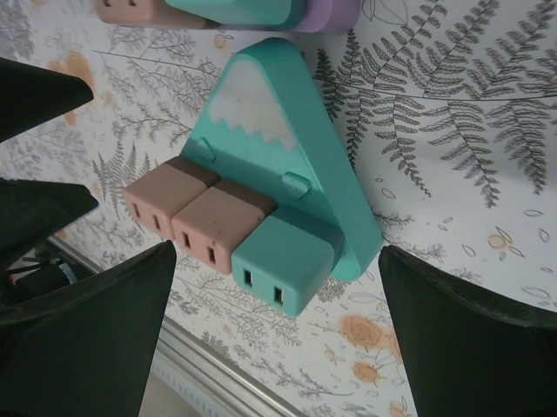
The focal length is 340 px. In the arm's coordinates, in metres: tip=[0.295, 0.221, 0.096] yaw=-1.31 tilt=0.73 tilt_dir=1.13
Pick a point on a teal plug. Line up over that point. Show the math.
Teal plug: at (280, 261)
Where the gripper would land: (304, 230)
Offset right in the picture ≈ -0.001 m
Offset up in the picture ≈ -0.009 m
Picture right, in the arm's axes = (cos(yaw), sin(yaw)) = (cos(-1.31), sin(-1.31)) = (0.258, -0.966)
Picture up, in the arm's axes = (-sin(yaw), cos(yaw)) = (0.966, 0.258)
Move = offset right × picture right + offset up × picture up = -0.001 × (0.258, -0.966) + (-0.009) × (0.966, 0.258) = (-0.009, -0.001) m
Goal = tip + move = (0.295, 0.221) + (-0.009, -0.001) = (0.286, 0.220) m
Length of the move = √((-0.009)² + (-0.001)²) = 0.009 m
Lined up already (within 0.02 m)? 0.009 < 0.02, so yes
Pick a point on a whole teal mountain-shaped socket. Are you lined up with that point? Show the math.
Whole teal mountain-shaped socket: at (277, 122)
Where the gripper would land: (304, 230)
Offset right in the picture ≈ -0.020 m
Offset up in the picture ≈ 0.048 m
Picture right, in the arm's axes = (cos(yaw), sin(yaw)) = (cos(-1.31), sin(-1.31)) = (0.258, -0.966)
Picture up, in the arm's axes = (-sin(yaw), cos(yaw)) = (0.966, 0.258)
Move = offset right × picture right + offset up × picture up = -0.020 × (0.258, -0.966) + 0.048 × (0.966, 0.258) = (0.041, 0.032) m
Goal = tip + move = (0.295, 0.221) + (0.041, 0.032) = (0.336, 0.253) m
Length of the move = √(0.041² + 0.032²) = 0.052 m
Lined up (within 0.02 m)? 0.052 ≥ 0.02, so no
